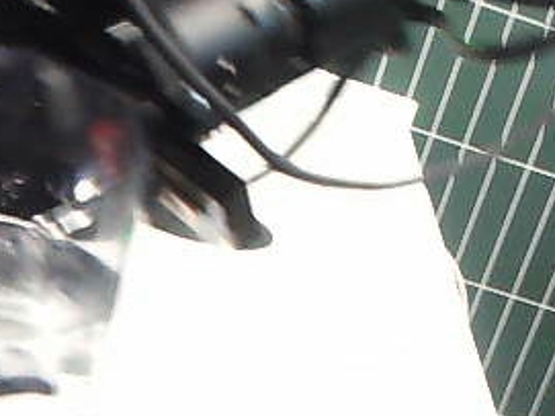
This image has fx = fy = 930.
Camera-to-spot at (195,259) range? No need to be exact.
Roughly 846 millimeters.
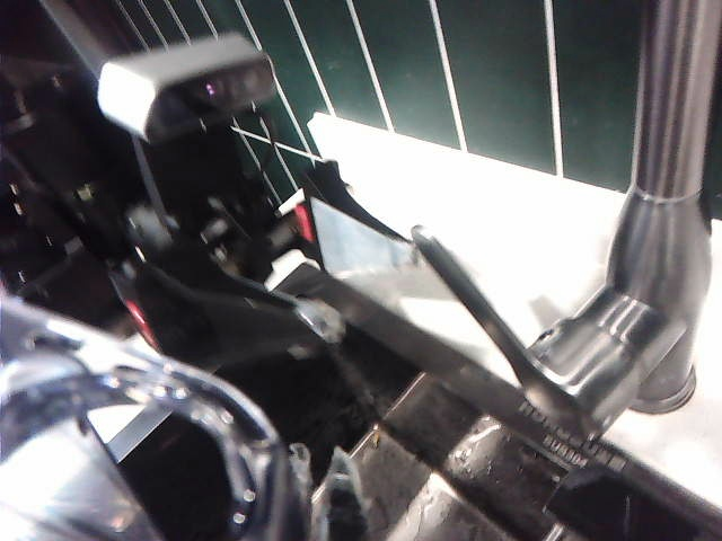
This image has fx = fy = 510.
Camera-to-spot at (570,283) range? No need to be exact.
Roughly 344 millimeters.
